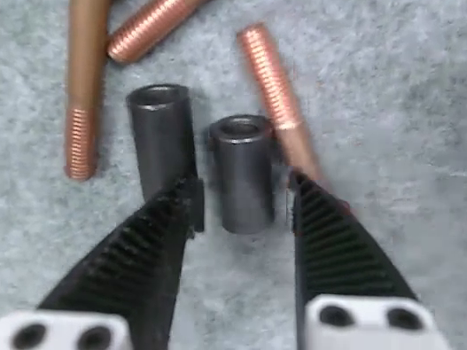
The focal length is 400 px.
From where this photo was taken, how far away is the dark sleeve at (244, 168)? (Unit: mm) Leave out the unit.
113
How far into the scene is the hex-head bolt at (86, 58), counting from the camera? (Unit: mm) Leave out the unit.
106
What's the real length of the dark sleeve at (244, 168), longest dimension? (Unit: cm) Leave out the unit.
3.7
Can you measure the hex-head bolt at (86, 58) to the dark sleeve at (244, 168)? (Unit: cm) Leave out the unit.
5.2
